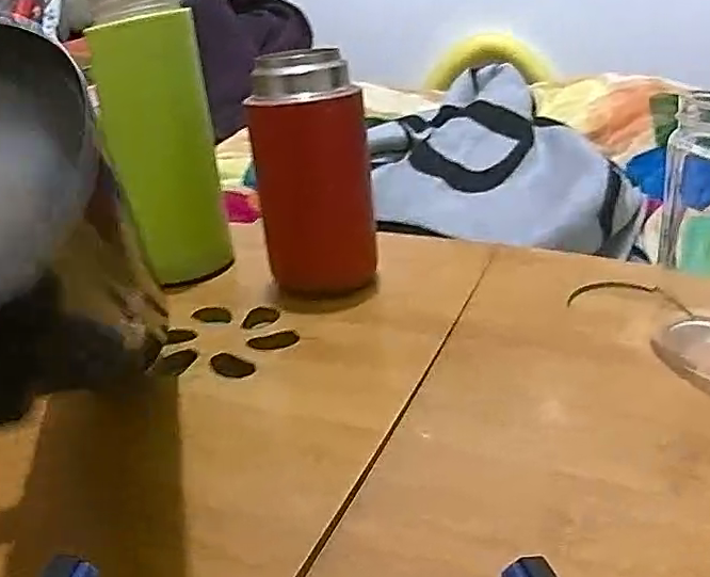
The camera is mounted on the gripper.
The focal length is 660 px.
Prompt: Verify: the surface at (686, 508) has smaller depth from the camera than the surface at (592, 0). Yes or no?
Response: yes

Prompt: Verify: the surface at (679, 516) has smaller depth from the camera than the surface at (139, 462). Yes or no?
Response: yes

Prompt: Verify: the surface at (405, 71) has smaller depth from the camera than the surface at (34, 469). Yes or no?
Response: no

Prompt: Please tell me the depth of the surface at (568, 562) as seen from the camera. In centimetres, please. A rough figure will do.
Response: 18

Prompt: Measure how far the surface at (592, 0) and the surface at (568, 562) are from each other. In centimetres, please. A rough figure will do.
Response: 170

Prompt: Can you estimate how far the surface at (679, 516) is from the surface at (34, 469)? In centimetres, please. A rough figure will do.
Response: 24

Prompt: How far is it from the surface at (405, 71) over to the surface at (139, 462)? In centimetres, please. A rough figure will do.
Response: 176

